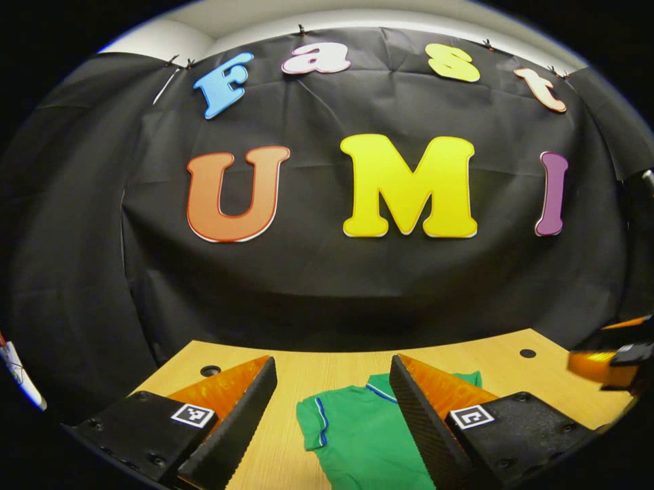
The point at (370,191): less than 1000 mm from camera?
yes
Estimate the camera's range to the point at (511,173). Measure in millimetres.
roughly 373 mm
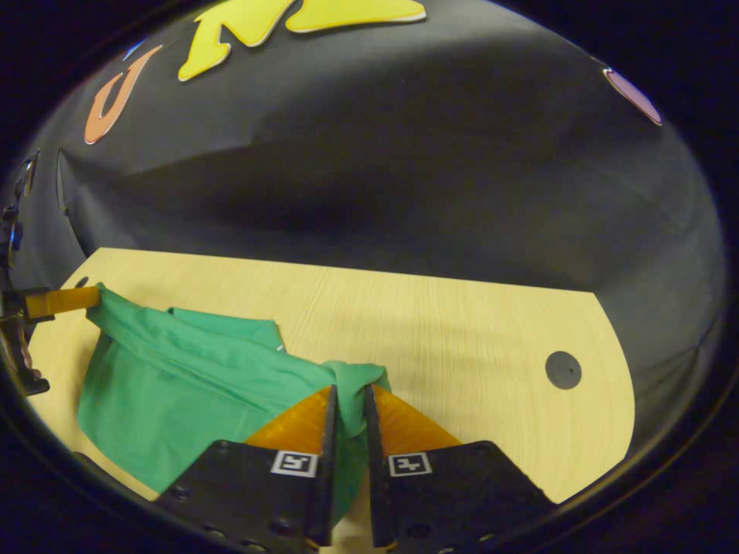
The point at (322,193): less than 200 mm from camera?
no
Estimate the camera's range to the point at (396,164). Measure in millimetres.
roughly 235 mm
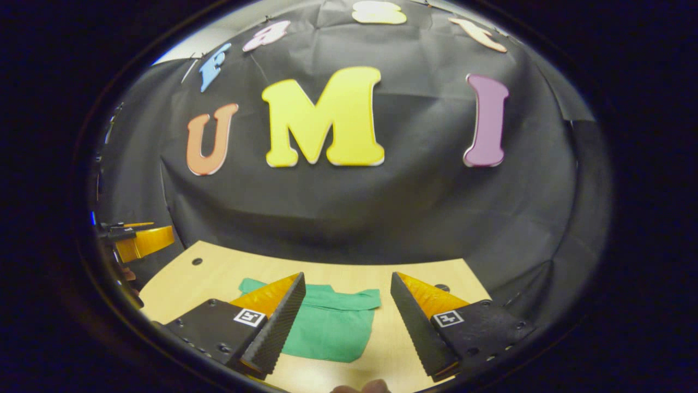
The point at (392,309): less than 790 mm from camera?
yes
Estimate the camera's range to the point at (213,202). Measure in millimetres.
roughly 538 mm
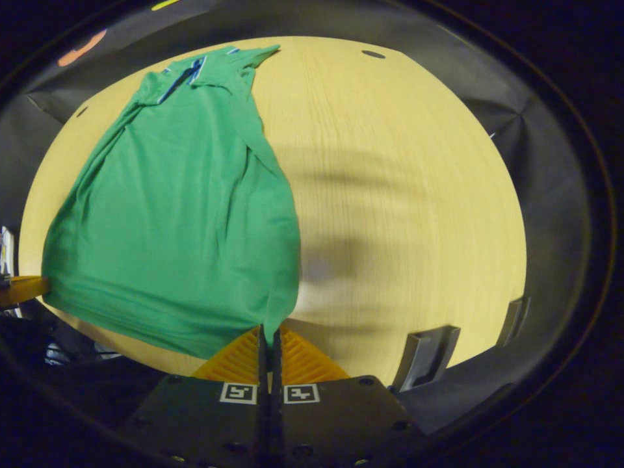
The point at (236,116): less than 400 mm from camera?
yes
Estimate the camera's range to the point at (125,257). Measure in millimetres.
roughly 138 mm
